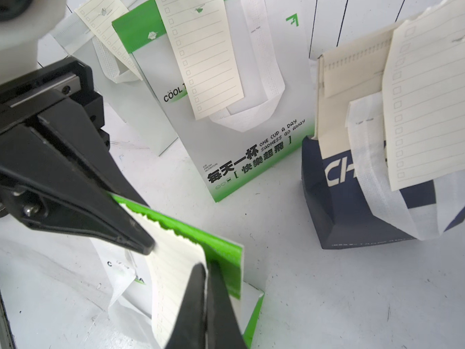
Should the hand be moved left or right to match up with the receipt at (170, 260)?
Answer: Left.
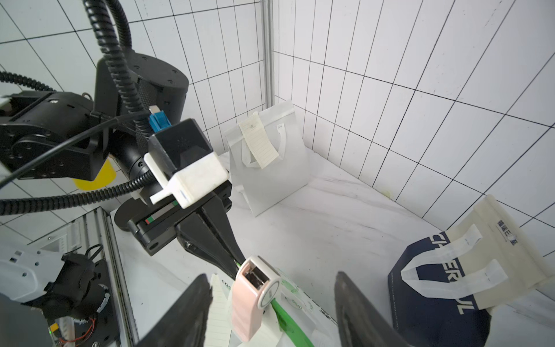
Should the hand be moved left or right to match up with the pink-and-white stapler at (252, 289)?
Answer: Left.
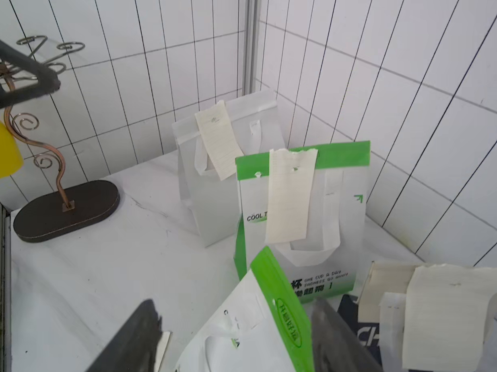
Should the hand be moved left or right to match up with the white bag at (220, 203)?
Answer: Left.
